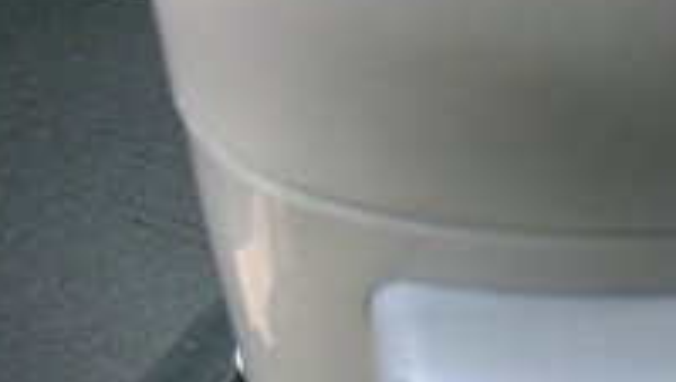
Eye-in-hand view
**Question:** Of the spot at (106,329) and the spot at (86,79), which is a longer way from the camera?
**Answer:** the spot at (86,79)

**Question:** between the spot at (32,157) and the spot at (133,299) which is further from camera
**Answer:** the spot at (32,157)

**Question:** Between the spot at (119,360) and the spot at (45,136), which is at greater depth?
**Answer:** the spot at (45,136)

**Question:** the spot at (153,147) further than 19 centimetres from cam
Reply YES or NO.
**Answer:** YES

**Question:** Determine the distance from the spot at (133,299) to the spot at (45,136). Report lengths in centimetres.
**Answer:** about 10.3 centimetres

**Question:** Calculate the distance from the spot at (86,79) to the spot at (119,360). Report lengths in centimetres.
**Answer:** about 16.3 centimetres

